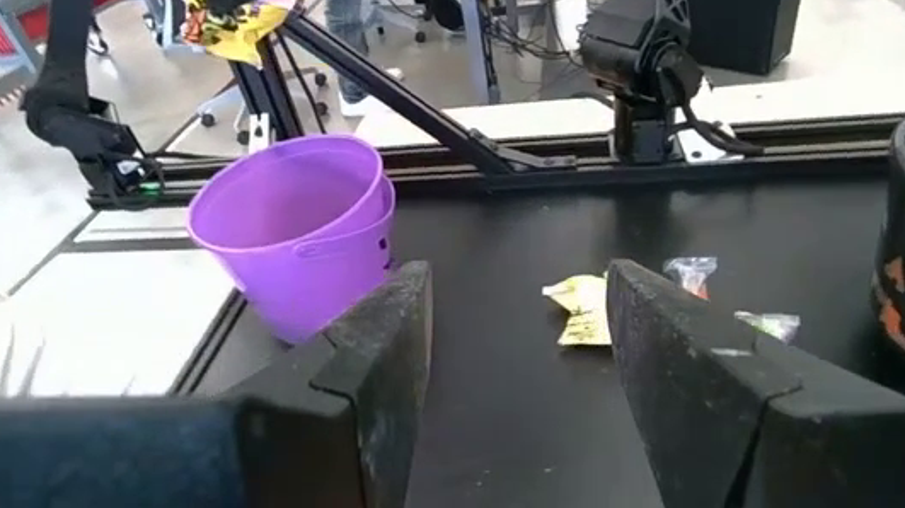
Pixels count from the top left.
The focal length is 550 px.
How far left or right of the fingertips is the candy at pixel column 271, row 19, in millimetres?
left: 102 mm
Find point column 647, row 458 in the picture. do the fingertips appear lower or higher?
higher
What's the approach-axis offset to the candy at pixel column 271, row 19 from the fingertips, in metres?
~0.179 m
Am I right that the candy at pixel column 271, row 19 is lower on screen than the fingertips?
no
